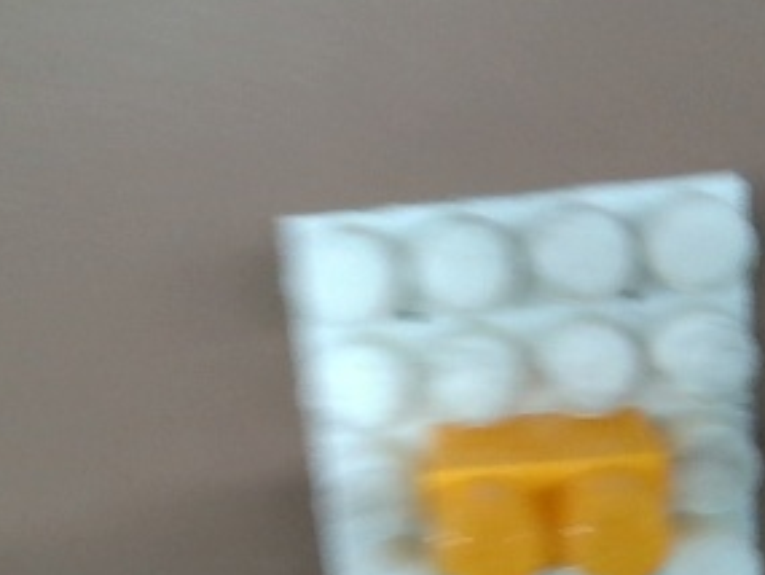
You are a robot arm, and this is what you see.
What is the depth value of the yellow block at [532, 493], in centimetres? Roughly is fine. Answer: about 27 centimetres
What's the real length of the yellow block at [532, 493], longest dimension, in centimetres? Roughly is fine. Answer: about 6 centimetres
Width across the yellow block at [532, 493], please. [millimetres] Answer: about 40 millimetres
